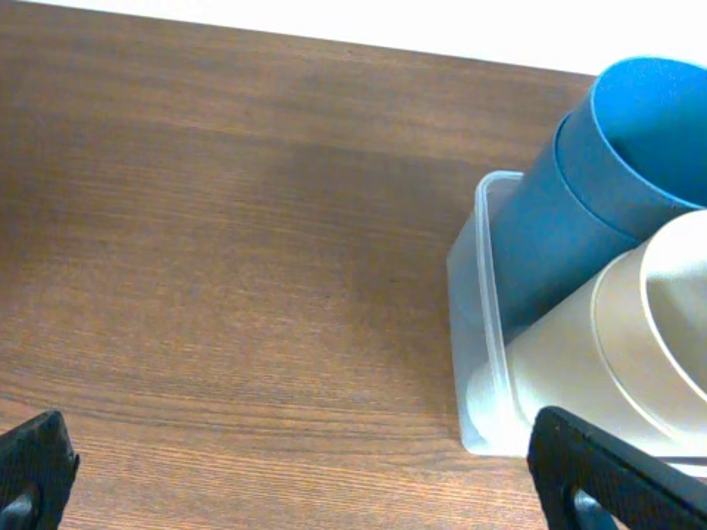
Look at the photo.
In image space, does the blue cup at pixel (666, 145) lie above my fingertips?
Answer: Yes.
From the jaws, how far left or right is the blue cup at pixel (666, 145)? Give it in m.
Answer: Roughly 0.201 m to the right for the blue cup at pixel (666, 145).
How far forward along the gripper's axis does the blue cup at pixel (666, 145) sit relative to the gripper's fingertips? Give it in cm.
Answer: 19.6 cm from the fingertips.
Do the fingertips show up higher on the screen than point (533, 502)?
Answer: Yes.
